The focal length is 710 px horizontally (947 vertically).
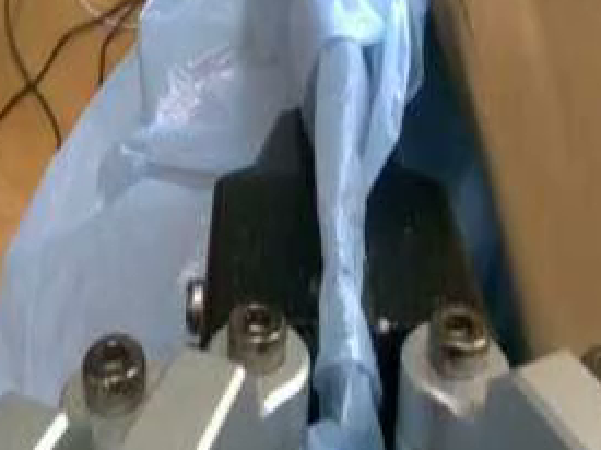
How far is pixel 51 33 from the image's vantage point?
1.222 metres

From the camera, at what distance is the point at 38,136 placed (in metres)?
1.115

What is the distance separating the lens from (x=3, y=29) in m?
1.192

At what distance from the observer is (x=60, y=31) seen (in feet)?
4.043

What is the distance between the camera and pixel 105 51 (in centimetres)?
124.0
